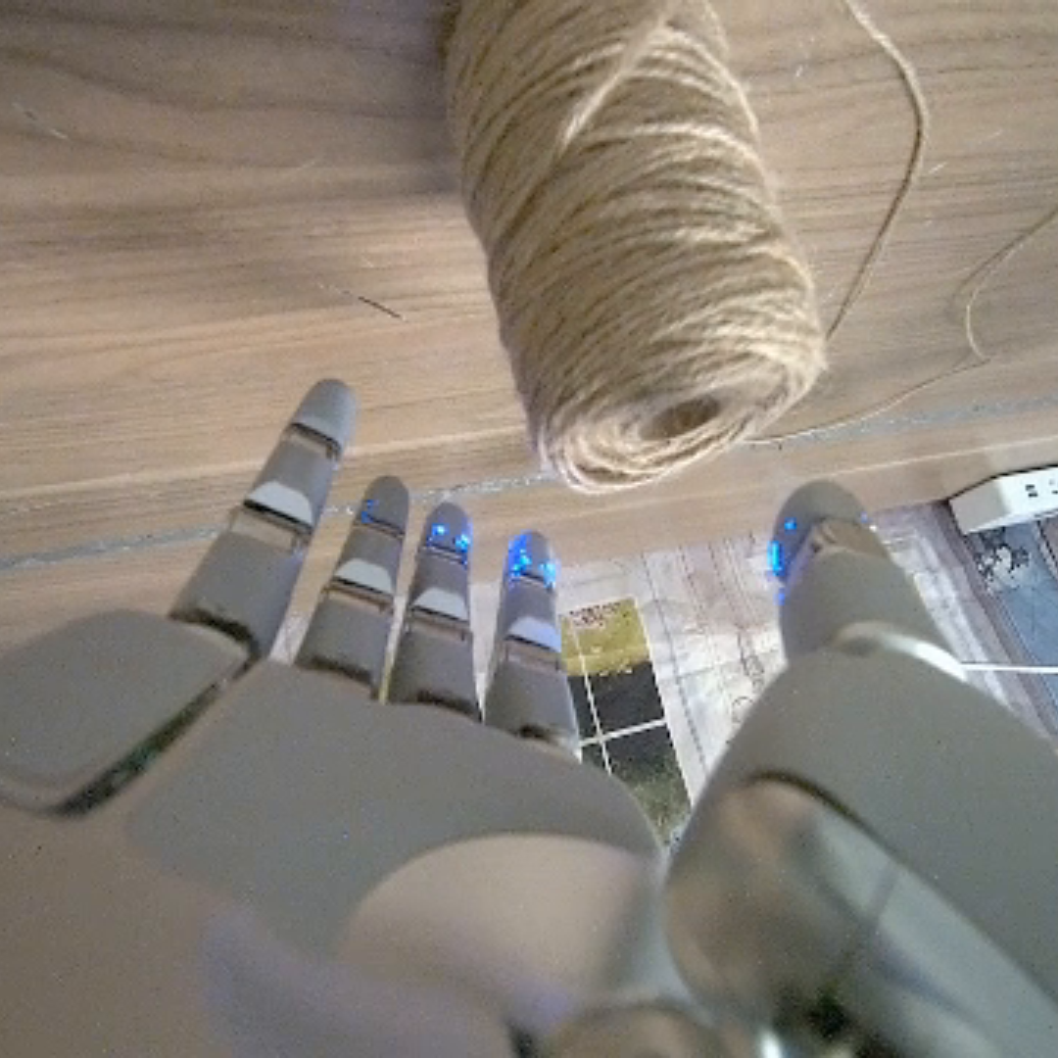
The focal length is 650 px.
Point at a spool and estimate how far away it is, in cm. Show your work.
Pixel: (650, 277)
Opposite edges: (490, 259), (768, 184)
Span in the image = √((768 - 490)² + (259 - 184)²) = 288 px
Actual span ≈ 5.8 cm
Depth = focal length × actual span / span in the image = 650 × 5.8 / 288 = 13.1 cm
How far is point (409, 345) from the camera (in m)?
0.280
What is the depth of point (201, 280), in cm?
22.1
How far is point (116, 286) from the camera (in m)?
0.215
